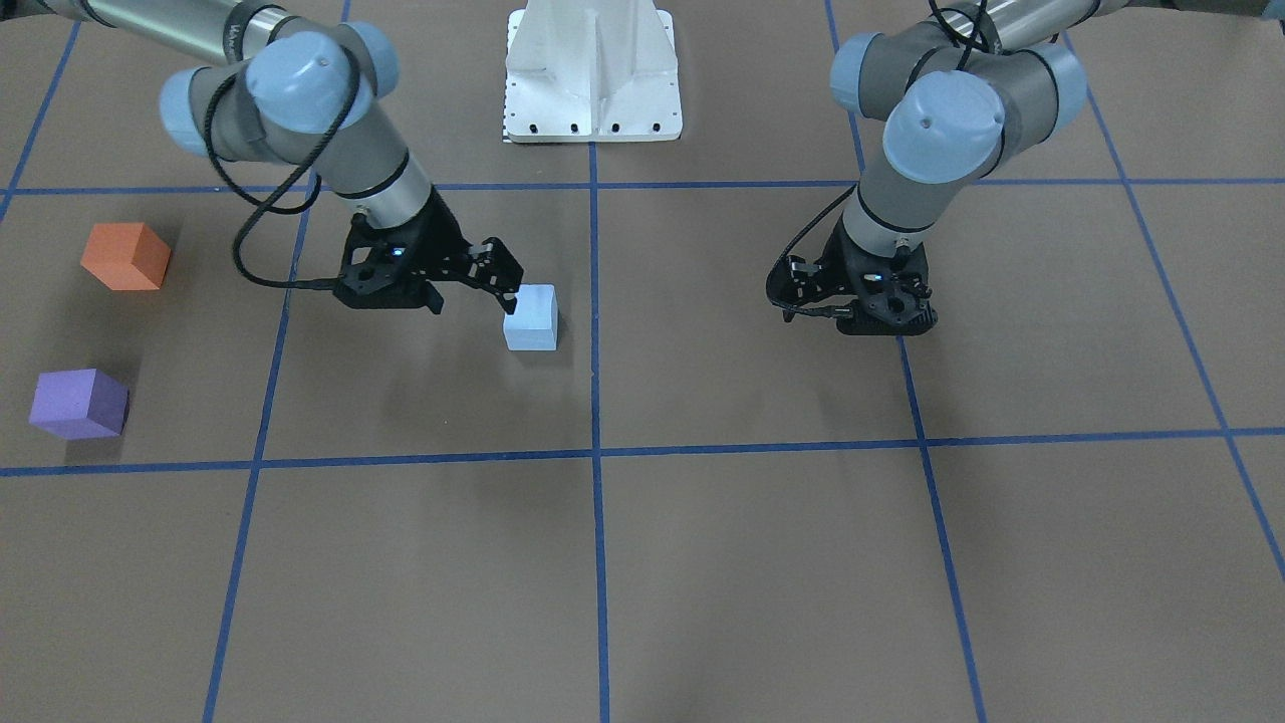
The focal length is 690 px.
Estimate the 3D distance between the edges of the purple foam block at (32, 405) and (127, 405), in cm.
8.4
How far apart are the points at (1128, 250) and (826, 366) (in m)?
0.501
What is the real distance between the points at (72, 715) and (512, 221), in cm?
72.8
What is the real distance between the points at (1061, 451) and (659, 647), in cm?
55.5
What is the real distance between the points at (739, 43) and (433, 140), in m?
0.515
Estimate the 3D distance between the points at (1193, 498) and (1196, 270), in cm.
34.9
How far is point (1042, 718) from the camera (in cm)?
73.9
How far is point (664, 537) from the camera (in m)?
0.798
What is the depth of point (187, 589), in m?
0.753
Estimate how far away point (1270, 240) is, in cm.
101.6
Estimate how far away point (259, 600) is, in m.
0.750
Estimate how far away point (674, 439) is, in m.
0.847
